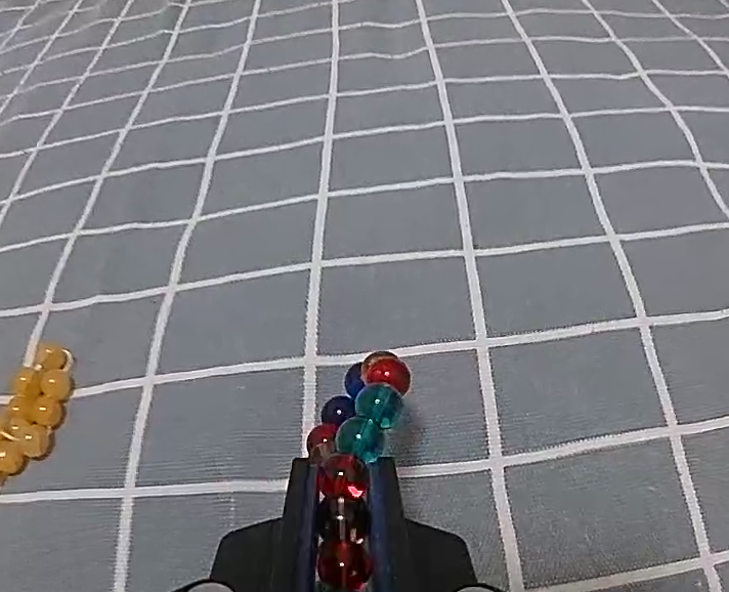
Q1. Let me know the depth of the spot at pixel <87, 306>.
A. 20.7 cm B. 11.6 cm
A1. A. 20.7 cm

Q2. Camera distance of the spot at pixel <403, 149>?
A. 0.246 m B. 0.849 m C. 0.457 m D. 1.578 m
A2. A. 0.246 m

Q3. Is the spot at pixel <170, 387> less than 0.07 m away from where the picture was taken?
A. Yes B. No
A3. B. No

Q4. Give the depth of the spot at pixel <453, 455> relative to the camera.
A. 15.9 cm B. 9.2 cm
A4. A. 15.9 cm

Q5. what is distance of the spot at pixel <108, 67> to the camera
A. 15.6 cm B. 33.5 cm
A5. B. 33.5 cm

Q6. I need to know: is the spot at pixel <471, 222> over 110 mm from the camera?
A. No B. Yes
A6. B. Yes

